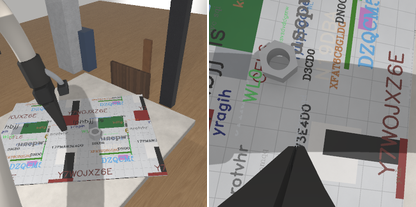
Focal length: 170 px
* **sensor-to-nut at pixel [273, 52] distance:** 0.198 meters
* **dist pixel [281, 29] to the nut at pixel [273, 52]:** 0.038 meters
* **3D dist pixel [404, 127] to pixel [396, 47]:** 0.106 meters
